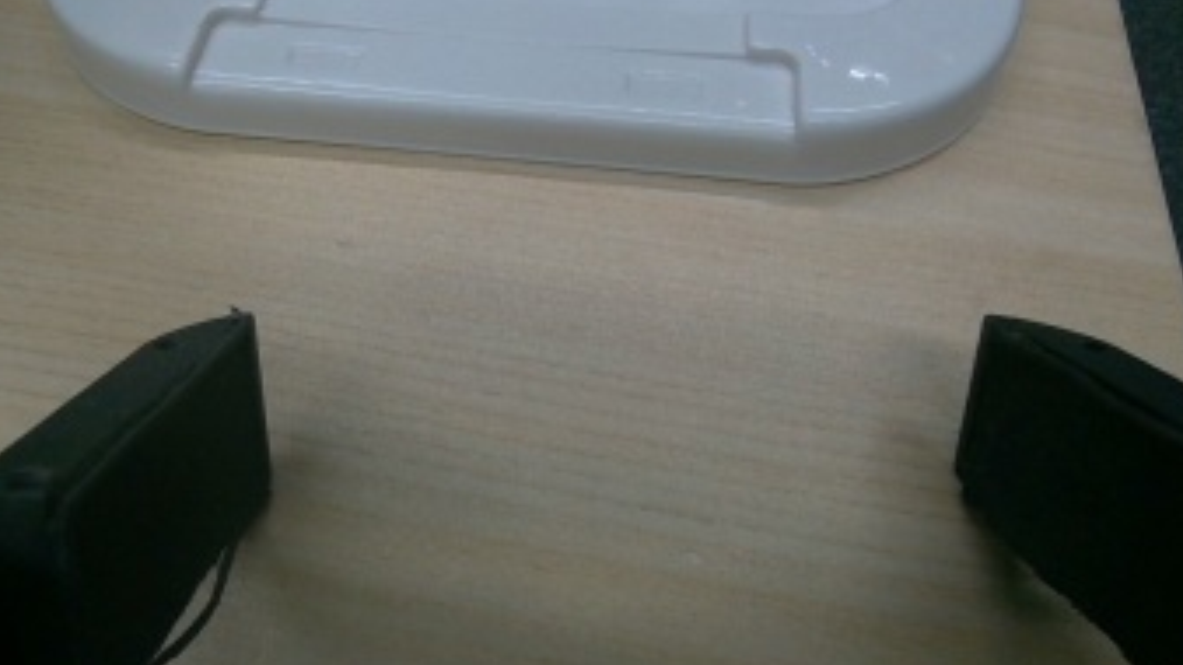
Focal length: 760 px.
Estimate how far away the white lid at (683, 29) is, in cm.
12.0
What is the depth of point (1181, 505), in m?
0.06
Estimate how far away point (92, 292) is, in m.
0.11
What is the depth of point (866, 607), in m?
0.09
